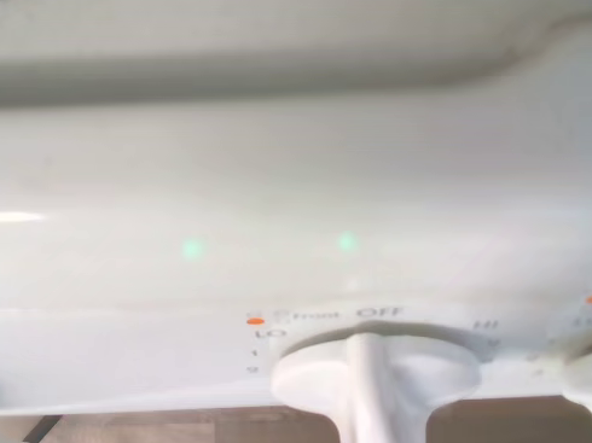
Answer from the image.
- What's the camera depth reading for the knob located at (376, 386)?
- About 153 mm.
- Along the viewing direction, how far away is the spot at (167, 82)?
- About 131 mm.
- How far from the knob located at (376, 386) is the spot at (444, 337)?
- About 22 mm.
